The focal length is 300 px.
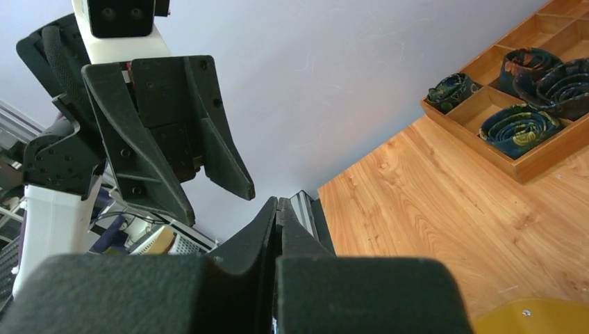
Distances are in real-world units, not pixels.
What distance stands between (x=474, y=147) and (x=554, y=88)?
13.3 centimetres

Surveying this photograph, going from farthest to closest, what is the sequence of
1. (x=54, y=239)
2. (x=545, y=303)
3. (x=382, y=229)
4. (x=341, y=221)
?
(x=341, y=221) > (x=382, y=229) > (x=54, y=239) > (x=545, y=303)

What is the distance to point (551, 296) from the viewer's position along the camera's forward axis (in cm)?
33.6

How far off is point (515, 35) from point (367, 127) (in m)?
0.329

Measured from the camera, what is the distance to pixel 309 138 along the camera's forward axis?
696mm

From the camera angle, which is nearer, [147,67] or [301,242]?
[301,242]

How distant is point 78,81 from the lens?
0.837ft

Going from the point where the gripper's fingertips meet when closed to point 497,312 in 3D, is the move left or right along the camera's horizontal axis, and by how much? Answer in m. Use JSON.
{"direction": "right", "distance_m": 0.236}

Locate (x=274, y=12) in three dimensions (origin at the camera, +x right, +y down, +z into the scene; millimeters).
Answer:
(-32, -278, 544)

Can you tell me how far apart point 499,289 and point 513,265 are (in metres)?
0.037

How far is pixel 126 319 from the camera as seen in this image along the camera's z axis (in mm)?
30

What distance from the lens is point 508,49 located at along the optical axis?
1.825 ft

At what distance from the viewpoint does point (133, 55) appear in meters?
0.210

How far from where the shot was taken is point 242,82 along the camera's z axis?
0.608m

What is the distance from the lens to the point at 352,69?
0.616 meters

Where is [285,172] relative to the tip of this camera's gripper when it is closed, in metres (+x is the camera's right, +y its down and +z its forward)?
(-0.009, -0.001, 0.594)

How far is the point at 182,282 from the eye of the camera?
32 millimetres

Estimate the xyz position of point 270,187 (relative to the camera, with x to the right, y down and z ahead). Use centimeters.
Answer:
(-5.4, 5.6, 76.3)

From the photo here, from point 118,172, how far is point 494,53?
2.246 feet

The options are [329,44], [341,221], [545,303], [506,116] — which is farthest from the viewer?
[341,221]

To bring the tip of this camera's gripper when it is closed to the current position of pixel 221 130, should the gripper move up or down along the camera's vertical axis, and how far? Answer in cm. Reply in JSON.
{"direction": "up", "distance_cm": 4.5}

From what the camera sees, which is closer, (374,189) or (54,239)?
(54,239)

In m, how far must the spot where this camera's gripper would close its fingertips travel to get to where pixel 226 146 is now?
0.085

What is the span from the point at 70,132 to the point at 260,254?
0.970 feet

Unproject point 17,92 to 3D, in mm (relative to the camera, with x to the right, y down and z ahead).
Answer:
(-525, -140, 566)

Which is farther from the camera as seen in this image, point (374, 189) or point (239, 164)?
point (374, 189)

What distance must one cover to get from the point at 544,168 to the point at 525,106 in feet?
0.316
